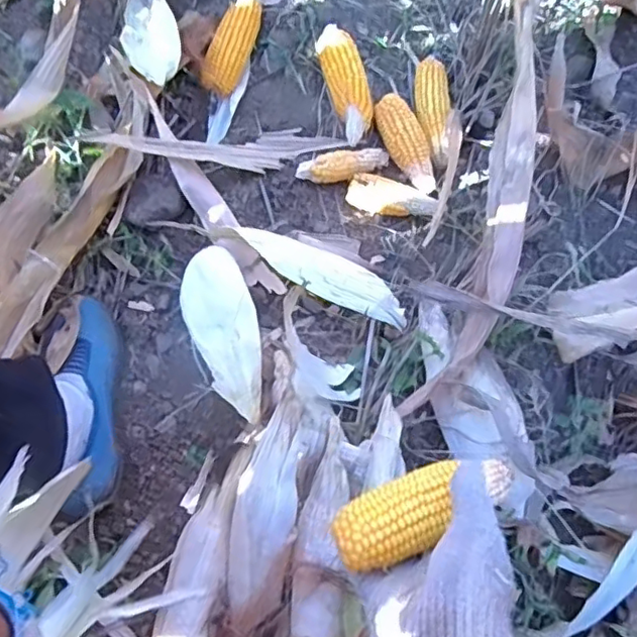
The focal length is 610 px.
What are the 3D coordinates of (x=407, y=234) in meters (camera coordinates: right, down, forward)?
(0.109, -0.103, 0.747)

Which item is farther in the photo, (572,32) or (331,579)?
(572,32)

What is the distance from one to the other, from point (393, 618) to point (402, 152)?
21.66 inches

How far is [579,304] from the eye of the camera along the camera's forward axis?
0.655 m

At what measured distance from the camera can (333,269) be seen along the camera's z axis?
0.693m

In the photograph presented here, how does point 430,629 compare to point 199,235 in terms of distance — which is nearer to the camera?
point 430,629

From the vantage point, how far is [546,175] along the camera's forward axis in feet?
2.496

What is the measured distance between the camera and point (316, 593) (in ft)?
1.811

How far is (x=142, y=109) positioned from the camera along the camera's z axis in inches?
29.40

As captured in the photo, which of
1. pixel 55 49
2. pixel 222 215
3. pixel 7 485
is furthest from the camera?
pixel 222 215

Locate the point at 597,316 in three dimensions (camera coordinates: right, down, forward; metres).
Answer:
(0.299, -0.002, 0.651)

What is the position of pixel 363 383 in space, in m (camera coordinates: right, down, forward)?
(0.049, 0.070, 0.665)

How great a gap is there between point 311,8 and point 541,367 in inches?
22.69

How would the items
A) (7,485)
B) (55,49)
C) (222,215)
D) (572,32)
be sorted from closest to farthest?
(7,485) < (55,49) < (222,215) < (572,32)

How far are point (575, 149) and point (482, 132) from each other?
0.376ft

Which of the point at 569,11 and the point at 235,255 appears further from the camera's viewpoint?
the point at 569,11

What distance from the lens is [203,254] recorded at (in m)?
0.701

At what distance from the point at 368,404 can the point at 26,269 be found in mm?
413

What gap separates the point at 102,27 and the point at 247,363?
58.4 cm

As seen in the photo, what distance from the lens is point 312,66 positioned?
0.824 metres

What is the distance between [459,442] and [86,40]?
2.519 feet

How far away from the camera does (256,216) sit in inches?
29.37

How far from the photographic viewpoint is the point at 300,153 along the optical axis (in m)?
0.762
